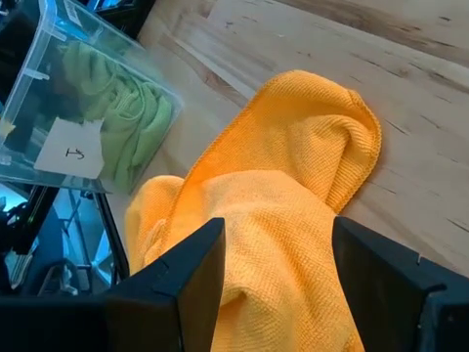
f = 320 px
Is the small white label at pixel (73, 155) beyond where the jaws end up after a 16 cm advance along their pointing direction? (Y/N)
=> Y
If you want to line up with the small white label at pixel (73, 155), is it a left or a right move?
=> left
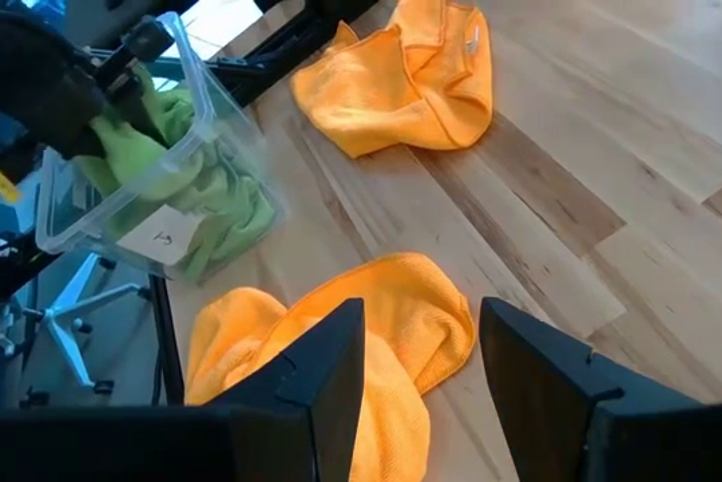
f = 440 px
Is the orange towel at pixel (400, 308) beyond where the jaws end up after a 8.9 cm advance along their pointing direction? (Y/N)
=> Y
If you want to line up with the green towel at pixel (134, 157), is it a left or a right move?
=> left
